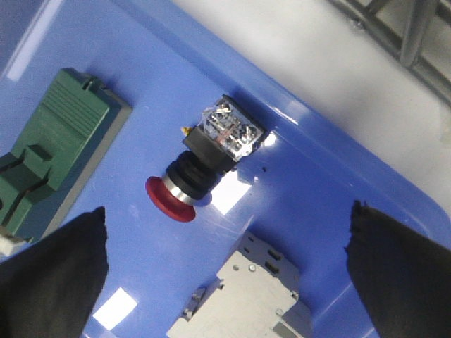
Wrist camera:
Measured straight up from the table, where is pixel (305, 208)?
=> About 0 mm
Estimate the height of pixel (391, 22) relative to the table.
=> About 15 mm
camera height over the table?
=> About 226 mm
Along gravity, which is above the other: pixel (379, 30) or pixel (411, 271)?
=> Pixel (411, 271)
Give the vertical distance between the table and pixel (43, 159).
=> About 35 mm
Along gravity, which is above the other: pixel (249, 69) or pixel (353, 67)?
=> Pixel (249, 69)
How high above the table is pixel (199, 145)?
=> About 33 mm
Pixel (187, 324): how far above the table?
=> About 37 mm
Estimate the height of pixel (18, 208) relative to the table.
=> About 44 mm
